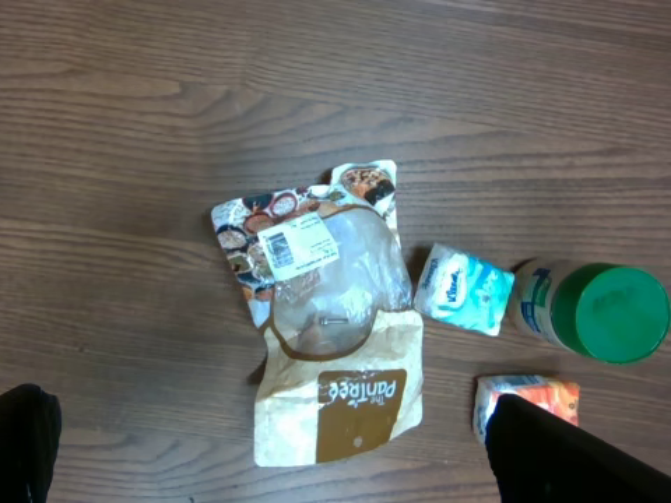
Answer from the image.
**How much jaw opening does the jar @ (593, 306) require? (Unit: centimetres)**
Approximately 6.1 cm

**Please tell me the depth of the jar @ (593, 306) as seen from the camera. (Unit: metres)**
Approximately 0.293 m

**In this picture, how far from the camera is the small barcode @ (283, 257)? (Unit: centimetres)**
Approximately 31.5 cm

